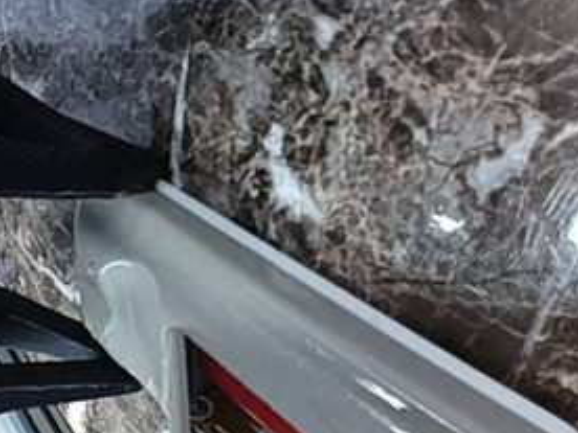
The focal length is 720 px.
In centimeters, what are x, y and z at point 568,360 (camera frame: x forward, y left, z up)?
(9.1, -3.8, -2.0)

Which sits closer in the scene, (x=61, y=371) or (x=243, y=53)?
(x=243, y=53)

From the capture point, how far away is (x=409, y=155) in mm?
106

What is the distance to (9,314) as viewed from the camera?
0.622 ft

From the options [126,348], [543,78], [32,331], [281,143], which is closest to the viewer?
[543,78]

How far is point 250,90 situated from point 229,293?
38 millimetres

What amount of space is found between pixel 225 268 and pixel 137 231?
2.7cm

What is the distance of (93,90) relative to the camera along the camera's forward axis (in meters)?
0.184

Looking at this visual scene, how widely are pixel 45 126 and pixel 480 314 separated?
4.28 inches

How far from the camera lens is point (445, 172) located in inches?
3.98

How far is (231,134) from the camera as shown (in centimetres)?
13.9

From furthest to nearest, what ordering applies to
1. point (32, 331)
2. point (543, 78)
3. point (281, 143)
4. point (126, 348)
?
point (32, 331), point (126, 348), point (281, 143), point (543, 78)

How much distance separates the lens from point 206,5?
0.135 m

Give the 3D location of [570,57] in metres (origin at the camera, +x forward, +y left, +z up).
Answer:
(0.081, -0.034, 0.018)

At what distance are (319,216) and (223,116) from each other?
31 millimetres

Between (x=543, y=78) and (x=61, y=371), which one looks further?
(x=61, y=371)

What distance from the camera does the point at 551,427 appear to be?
0.295 feet

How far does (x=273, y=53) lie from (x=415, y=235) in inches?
1.63

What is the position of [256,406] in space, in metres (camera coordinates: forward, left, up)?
(0.125, 0.005, -0.034)

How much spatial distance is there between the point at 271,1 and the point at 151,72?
0.046 metres

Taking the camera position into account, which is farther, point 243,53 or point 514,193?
point 243,53

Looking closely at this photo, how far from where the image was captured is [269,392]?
120 millimetres

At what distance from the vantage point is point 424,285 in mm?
109
